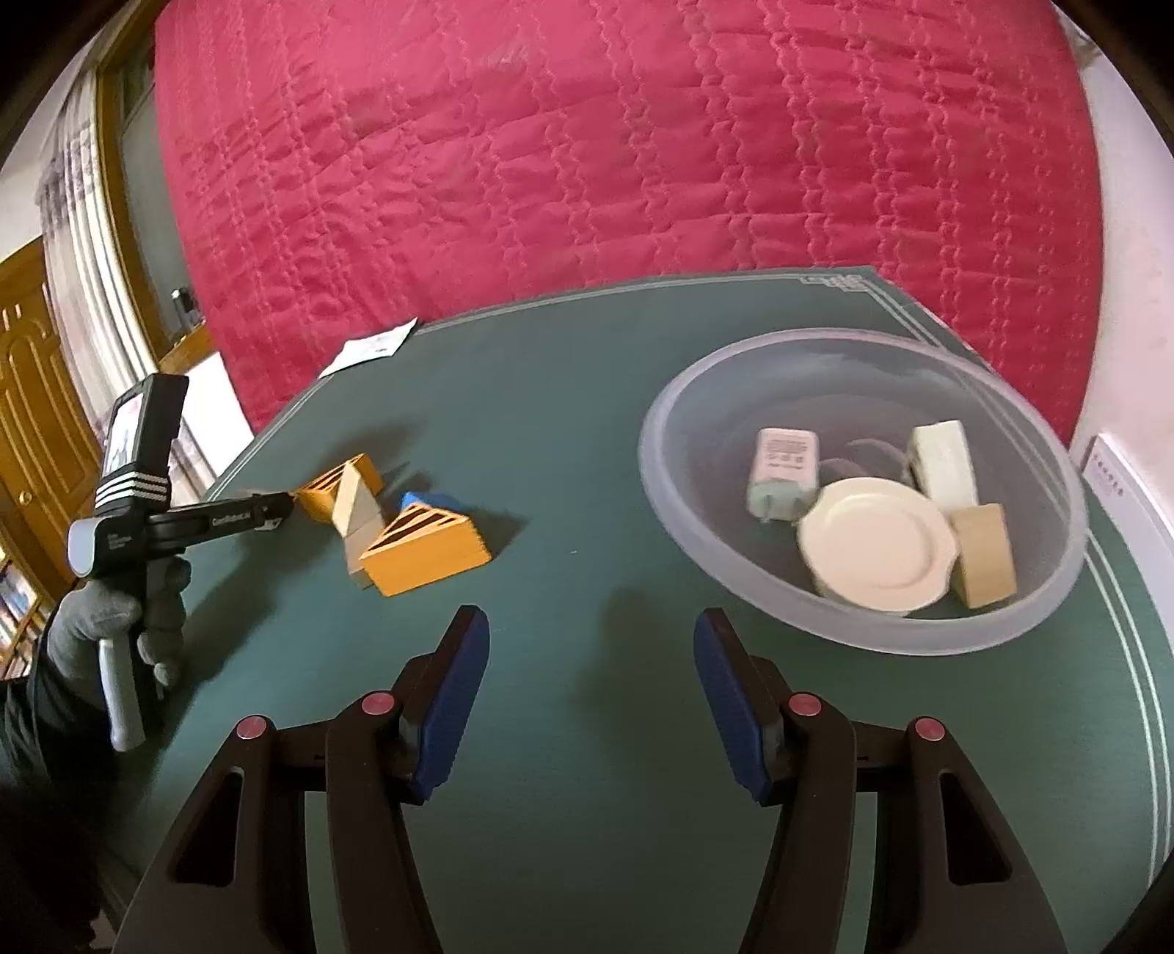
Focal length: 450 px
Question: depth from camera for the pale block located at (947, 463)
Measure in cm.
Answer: roughly 14.7 centimeters

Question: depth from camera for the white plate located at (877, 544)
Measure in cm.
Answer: roughly 14.4 centimeters

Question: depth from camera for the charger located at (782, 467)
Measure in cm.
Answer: roughly 18.5 centimeters

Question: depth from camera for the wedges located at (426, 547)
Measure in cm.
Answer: roughly 19.9 centimeters

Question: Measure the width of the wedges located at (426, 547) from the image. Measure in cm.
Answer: roughly 3.8 centimeters

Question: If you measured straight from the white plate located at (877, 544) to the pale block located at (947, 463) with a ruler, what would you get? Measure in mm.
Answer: roughly 55 millimeters

